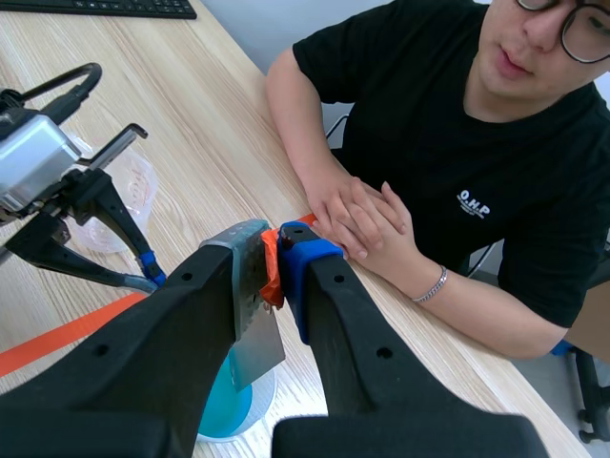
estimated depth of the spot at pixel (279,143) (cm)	63
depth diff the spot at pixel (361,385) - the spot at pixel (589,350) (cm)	-119
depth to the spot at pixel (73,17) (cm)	60
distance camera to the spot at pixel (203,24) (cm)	74
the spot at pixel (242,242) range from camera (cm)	11
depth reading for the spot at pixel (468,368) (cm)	53
